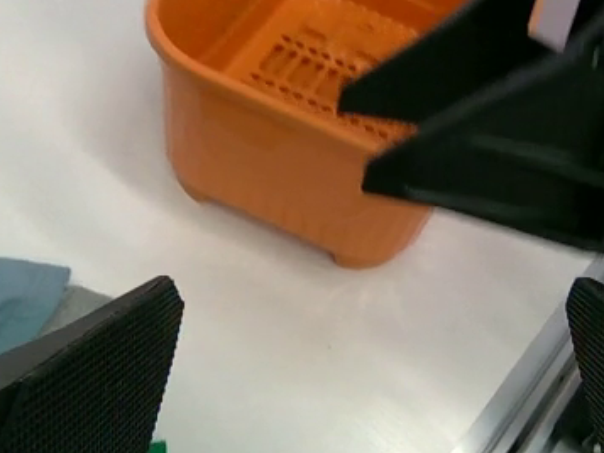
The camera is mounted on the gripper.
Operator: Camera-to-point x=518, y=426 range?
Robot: Depth: 20.5in.
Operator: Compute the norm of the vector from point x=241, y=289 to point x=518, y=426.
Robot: Around 9.9in, point to point.
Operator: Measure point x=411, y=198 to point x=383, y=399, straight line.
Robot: It's about 13.4in.
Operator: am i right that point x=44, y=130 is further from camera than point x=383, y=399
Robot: yes
